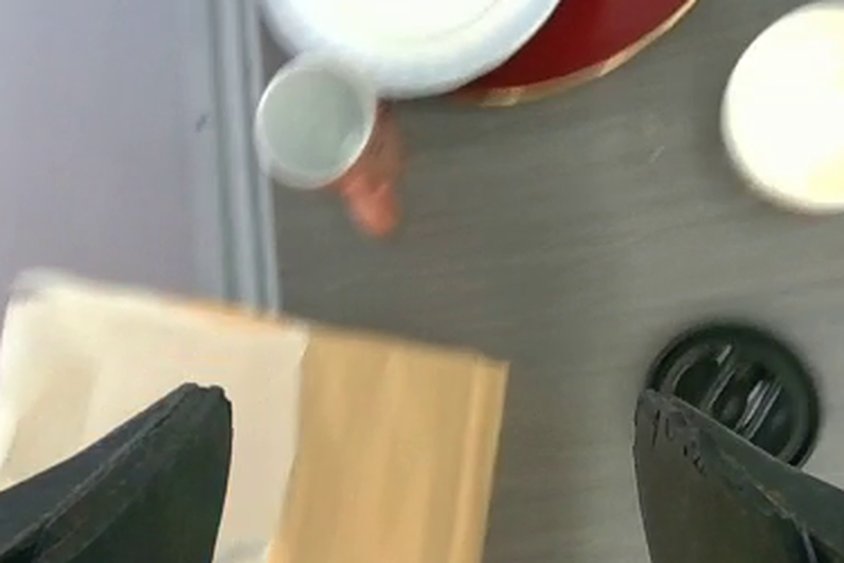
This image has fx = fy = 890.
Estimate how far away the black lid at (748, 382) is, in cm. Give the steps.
Actual size ≈ 7.9 cm
Edges: (674, 341), (817, 420)
Size in the image = sqrt((817 - 674)^2 + (420 - 341)^2) = 163 px
Distance = focal length * actual size / size in the image = 890 * 7.9 / 163 = 43.1 cm
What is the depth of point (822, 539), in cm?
8.0
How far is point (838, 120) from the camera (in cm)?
38.1
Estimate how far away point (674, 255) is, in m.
0.50
